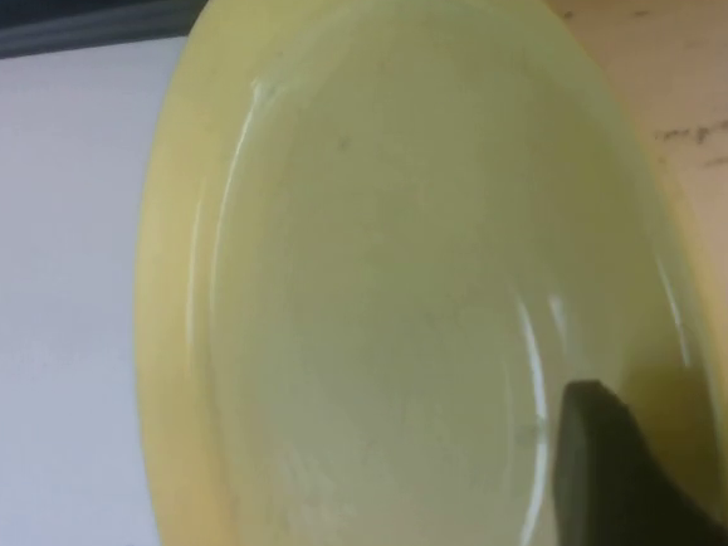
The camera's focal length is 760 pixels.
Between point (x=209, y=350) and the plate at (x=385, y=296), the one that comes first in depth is the plate at (x=385, y=296).
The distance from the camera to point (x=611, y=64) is 169 millimetres.
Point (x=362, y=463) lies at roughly 200 millimetres from the camera.
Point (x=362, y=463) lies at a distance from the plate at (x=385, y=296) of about 46 millimetres.
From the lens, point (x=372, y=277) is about 195 millimetres away.
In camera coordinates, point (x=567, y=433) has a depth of 107 millimetres.
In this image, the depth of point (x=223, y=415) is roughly 235 millimetres.
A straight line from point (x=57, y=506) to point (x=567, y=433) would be 252 millimetres long.
